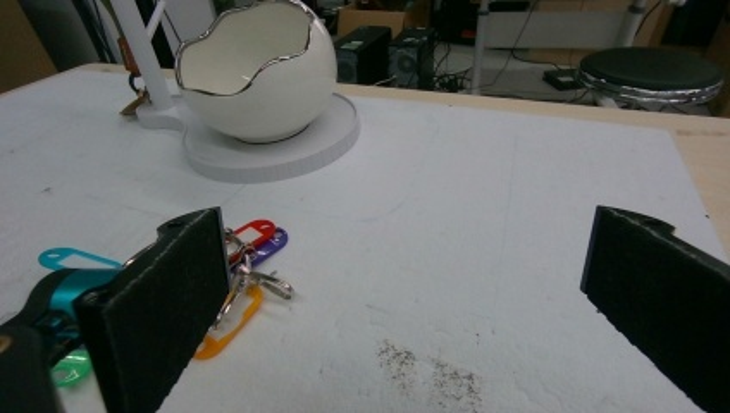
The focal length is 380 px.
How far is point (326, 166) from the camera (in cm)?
31.9
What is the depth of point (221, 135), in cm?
34.6
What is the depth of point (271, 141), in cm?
32.7
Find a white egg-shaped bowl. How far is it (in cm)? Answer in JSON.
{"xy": [259, 43], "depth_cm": 35.3}
